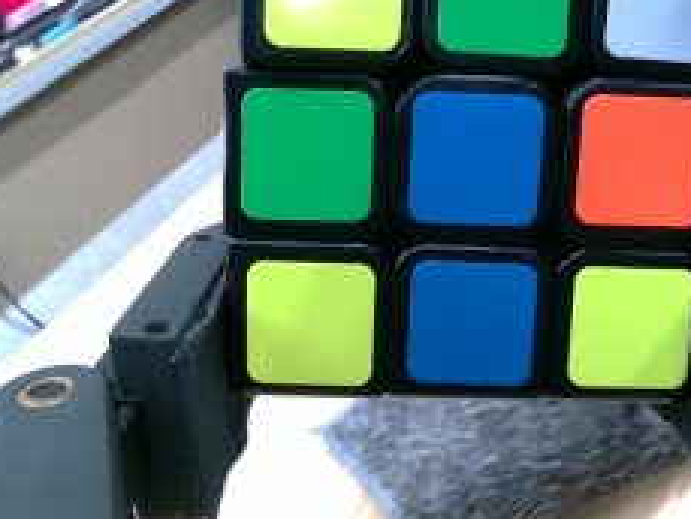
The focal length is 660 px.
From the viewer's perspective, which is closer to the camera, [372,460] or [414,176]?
[414,176]

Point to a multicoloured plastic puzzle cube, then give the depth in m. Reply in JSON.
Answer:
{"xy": [481, 143], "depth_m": 0.082}

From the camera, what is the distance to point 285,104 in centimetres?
8.3

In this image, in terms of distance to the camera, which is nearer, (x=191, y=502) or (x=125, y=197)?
(x=191, y=502)

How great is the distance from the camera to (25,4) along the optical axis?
1810 millimetres

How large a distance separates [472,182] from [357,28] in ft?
0.078

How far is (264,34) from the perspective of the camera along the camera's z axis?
0.081 m

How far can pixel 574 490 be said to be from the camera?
18.9 centimetres

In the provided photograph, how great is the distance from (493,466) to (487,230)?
0.130 meters

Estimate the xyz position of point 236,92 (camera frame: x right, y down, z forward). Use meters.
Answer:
(-0.013, -0.021, 0.083)

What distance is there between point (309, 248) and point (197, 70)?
1814mm

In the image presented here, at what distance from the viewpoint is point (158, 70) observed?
1708mm

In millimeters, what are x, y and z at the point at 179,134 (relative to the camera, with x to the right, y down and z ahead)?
(-435, -331, 1755)

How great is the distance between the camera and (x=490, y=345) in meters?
0.086

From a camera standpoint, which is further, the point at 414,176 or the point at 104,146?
the point at 104,146

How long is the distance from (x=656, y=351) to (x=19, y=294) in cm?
162.6

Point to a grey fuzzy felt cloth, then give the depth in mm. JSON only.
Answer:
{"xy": [526, 478], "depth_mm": 189}

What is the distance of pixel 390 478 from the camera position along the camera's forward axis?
0.220m

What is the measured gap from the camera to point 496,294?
0.085 meters
